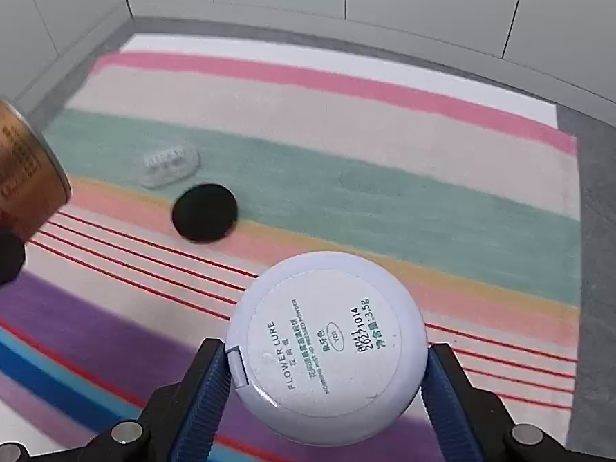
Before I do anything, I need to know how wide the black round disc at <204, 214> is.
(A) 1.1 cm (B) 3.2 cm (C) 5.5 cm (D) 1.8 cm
C
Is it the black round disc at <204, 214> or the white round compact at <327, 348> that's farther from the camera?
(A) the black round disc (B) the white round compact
A
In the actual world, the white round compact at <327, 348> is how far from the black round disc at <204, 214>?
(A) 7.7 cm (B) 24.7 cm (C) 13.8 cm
B
